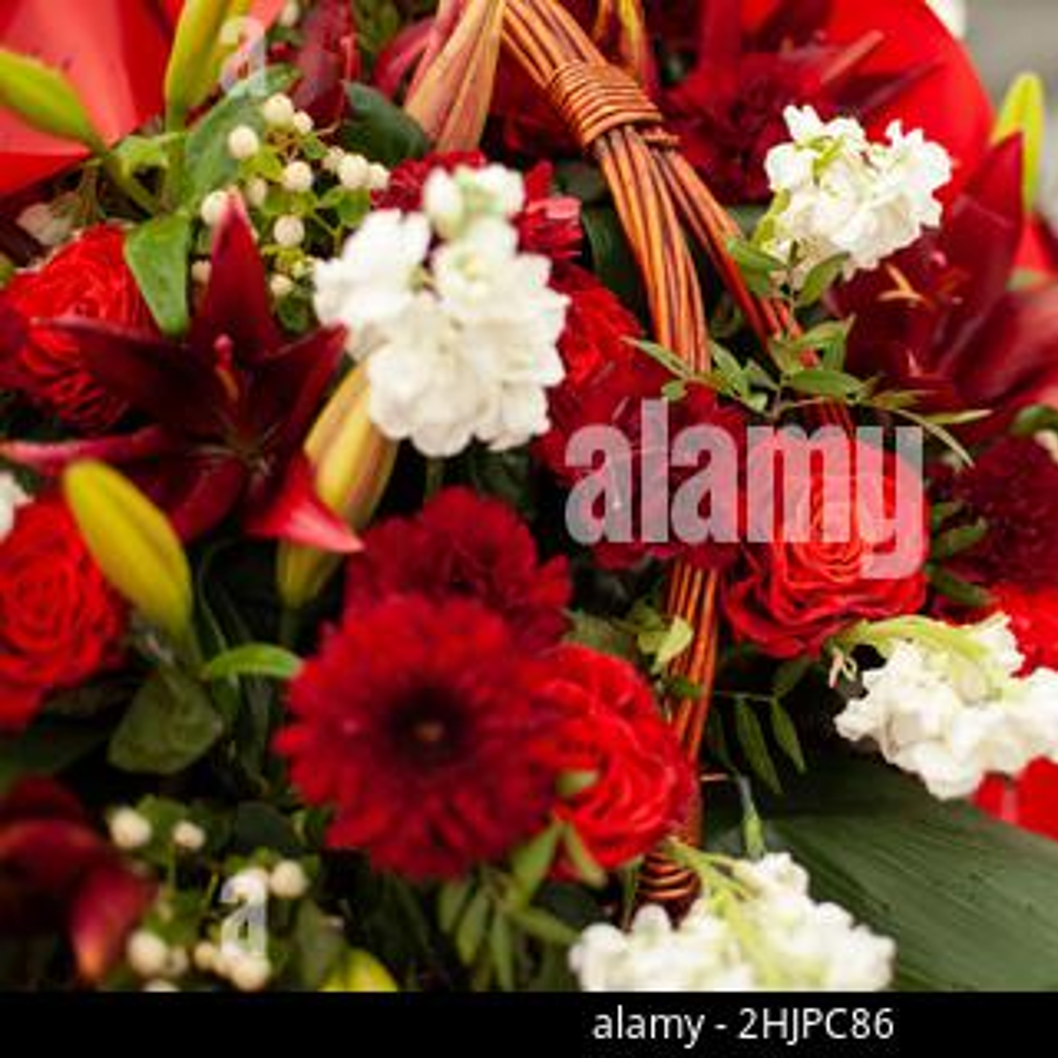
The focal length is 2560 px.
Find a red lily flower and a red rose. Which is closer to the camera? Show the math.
Red lily flower: at (993, 319), depth ≈ 94.6 cm
Red rose: at (616, 755), depth ≈ 71.6 cm
Depths: 71.6 < 94.6
Closer to the camera: red rose
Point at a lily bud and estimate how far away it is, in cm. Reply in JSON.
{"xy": [338, 484], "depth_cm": 73.5}
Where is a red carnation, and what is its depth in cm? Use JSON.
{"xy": [424, 735], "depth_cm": 67.4}
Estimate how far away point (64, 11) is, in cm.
84.5
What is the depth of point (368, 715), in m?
0.670
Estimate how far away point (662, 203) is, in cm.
81.7
